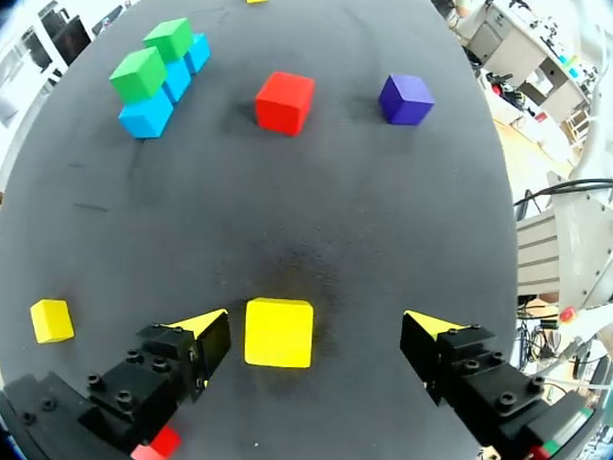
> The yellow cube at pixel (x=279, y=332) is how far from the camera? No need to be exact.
10 cm
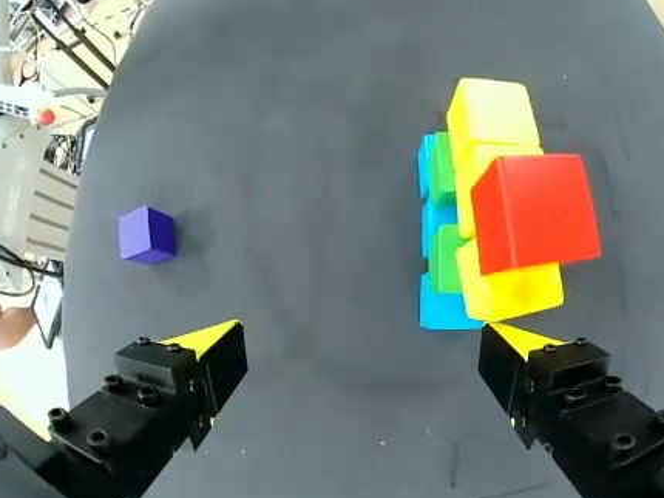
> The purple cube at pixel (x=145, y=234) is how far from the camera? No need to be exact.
19 cm
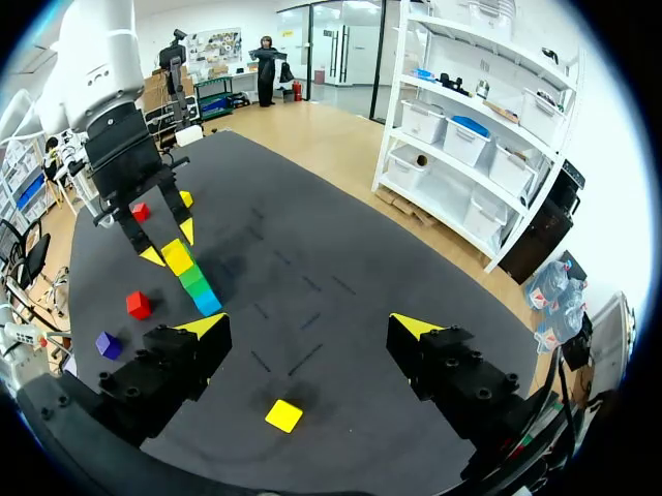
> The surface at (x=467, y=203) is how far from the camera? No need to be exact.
138 cm
